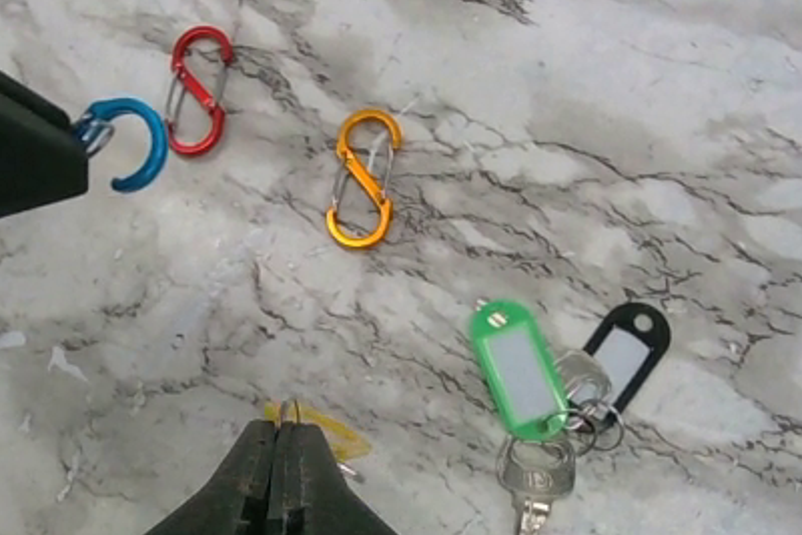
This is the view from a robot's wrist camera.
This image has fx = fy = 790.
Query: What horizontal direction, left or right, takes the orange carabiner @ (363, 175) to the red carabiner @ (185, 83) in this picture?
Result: Left.
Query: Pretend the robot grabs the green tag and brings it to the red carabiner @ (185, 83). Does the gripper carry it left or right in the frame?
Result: Left.
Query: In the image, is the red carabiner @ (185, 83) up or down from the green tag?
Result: Up.
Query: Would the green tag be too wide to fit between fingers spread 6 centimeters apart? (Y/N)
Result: N.
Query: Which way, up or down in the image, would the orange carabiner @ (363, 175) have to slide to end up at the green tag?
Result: Down.
